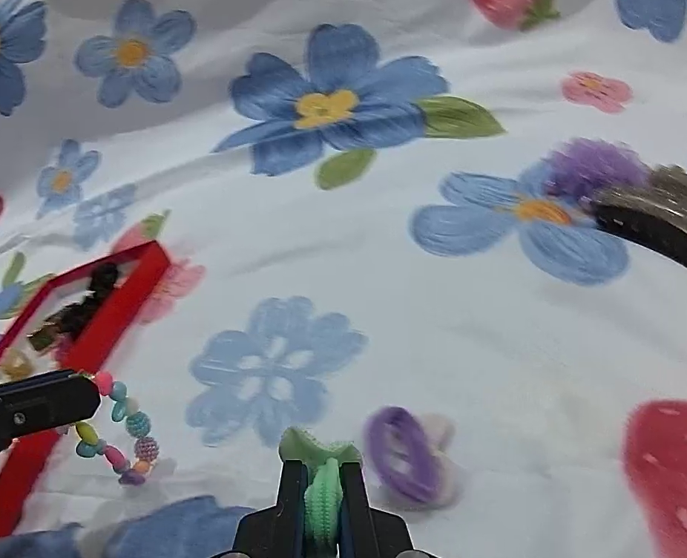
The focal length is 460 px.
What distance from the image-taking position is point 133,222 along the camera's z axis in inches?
20.17

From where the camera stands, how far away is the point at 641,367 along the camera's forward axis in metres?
0.183

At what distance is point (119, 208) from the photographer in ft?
1.777

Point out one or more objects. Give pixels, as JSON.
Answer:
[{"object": "green hair tie", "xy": [323, 501]}, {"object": "colourful bead bracelet", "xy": [119, 434]}, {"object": "purple tie", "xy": [407, 453]}]

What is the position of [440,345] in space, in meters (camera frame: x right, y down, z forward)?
(0.051, 0.034, 0.234)

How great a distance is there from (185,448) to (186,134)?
478 mm

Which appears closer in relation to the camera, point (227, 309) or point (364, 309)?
point (364, 309)

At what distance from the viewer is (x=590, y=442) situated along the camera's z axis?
0.536 ft

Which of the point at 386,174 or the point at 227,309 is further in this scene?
the point at 386,174

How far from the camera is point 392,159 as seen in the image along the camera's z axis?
0.411m

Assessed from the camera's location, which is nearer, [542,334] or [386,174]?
[542,334]

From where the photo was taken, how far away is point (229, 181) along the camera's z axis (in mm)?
479

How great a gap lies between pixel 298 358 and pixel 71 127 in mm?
600

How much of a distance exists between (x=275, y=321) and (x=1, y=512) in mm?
227

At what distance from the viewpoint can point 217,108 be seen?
580mm

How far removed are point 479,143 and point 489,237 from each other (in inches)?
6.53

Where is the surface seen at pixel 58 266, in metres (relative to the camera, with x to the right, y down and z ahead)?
(-0.380, -0.032, 0.531)

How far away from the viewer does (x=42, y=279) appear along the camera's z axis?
0.519 m
